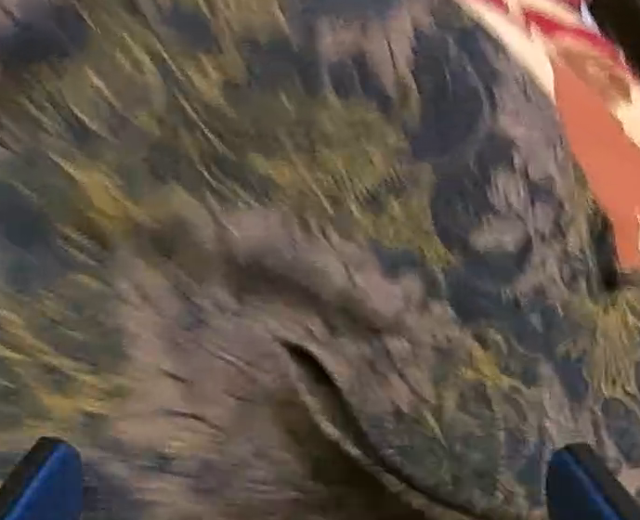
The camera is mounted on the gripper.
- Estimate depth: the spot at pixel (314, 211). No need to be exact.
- Looks like 19 cm.
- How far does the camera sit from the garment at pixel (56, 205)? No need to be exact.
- Depth: 14 cm.
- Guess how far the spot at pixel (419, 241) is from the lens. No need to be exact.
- 21 cm from the camera.
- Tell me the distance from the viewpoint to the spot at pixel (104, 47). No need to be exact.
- 16 cm from the camera.
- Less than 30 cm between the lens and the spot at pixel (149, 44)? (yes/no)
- yes
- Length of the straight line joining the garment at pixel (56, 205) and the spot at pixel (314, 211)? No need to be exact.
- Just about 8 cm.
